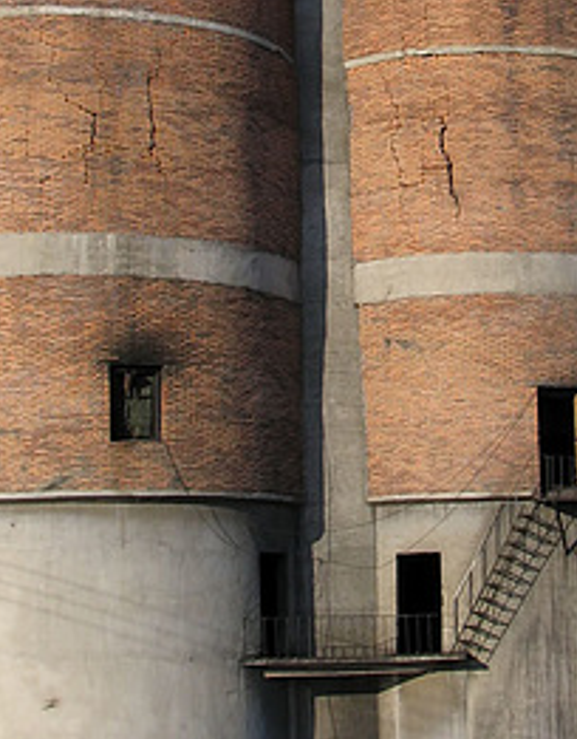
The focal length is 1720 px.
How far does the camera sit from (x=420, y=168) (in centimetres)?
2819

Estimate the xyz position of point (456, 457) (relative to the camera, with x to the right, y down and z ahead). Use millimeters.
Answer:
(2678, 1381, 27531)

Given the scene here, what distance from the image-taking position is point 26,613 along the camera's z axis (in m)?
24.9

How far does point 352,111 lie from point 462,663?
9.19 m

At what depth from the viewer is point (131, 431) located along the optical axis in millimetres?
25654

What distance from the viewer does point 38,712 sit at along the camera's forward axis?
81.3ft

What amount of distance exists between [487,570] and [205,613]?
468cm

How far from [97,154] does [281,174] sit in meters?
3.50

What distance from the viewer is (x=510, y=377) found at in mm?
27602

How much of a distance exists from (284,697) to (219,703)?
58.0 inches

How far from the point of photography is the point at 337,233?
2868 cm

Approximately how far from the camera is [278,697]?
26718mm

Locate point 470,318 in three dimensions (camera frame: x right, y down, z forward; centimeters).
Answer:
(295, -82, 2774)

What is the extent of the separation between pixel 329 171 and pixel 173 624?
8.11m

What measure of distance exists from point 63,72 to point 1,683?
8842mm

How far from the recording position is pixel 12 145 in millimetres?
25466

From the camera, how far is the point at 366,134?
28661mm

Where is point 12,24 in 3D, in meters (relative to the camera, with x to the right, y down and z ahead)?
(-4.17, -5.19, 25.66)
